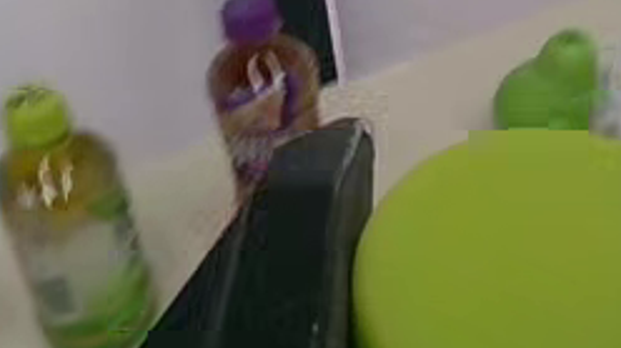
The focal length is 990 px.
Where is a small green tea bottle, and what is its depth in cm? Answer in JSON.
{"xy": [58, 189], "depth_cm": 47.3}
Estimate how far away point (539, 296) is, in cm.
7.1
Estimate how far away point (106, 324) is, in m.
0.514
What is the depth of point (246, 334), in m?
0.063
